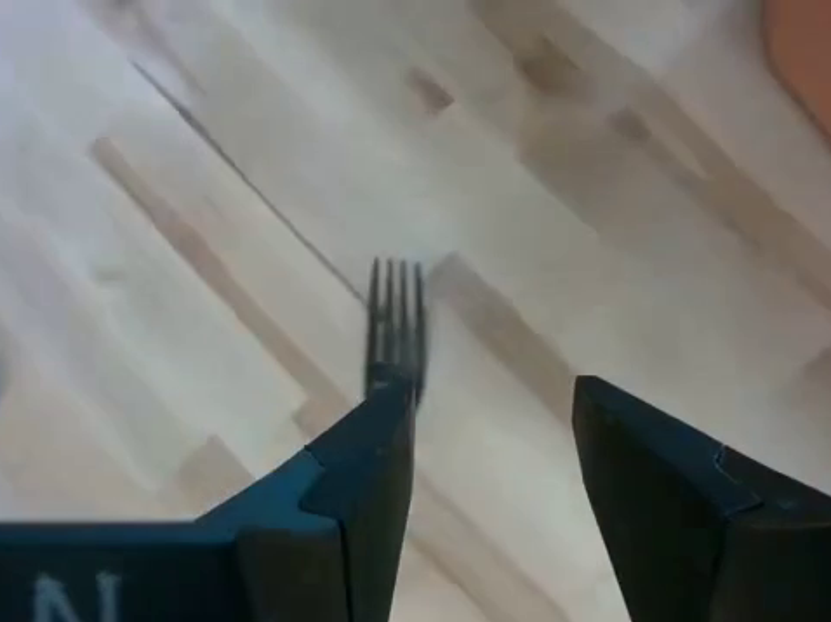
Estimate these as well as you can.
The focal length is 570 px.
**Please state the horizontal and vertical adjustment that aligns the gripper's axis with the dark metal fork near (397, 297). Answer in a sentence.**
Move the gripper 35 mm to the left and 22 mm down.

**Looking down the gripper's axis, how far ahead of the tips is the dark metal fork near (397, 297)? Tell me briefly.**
126 mm.

